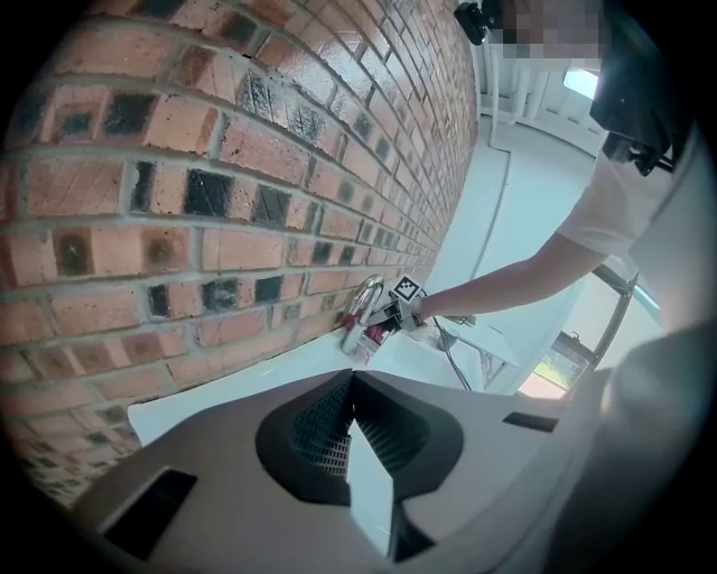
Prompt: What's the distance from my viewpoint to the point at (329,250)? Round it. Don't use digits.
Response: Thirty-two centimetres

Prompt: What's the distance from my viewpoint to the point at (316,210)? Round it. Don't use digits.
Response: Twenty-five centimetres

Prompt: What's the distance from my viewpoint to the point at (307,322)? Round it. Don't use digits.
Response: Thirty-seven centimetres

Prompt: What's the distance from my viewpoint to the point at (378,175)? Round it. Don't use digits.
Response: Thirty-three centimetres

